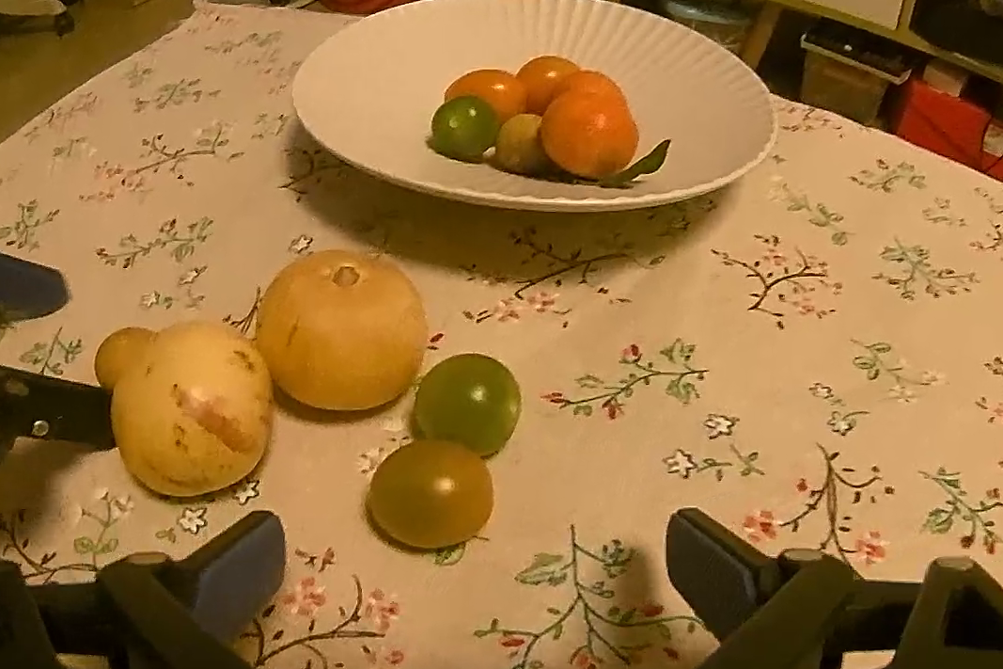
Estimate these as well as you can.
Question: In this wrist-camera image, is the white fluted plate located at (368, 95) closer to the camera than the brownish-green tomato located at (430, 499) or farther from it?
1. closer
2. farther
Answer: 2

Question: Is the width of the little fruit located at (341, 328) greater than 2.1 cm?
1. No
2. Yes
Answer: 2

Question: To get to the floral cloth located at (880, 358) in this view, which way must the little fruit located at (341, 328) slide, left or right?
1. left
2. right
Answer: 2

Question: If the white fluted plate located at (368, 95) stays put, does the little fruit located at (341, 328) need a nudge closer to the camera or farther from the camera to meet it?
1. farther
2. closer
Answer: 1

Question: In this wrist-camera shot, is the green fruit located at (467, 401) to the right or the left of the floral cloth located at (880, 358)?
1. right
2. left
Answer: 2

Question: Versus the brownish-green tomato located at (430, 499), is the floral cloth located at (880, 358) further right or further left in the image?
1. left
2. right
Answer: 2

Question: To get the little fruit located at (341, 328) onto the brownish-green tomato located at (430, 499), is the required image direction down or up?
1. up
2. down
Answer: 2

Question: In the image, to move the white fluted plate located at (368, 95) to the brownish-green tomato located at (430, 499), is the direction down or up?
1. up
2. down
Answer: 2

